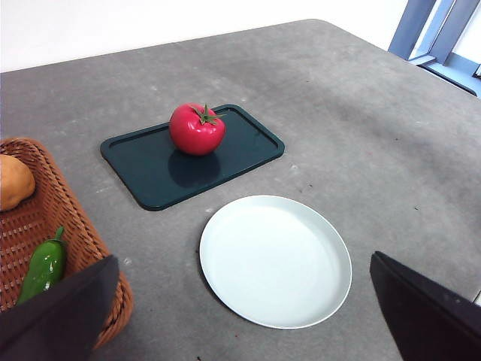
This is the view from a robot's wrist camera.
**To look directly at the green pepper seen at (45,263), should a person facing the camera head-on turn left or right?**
right

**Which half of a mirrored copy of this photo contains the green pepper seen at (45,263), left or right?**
right

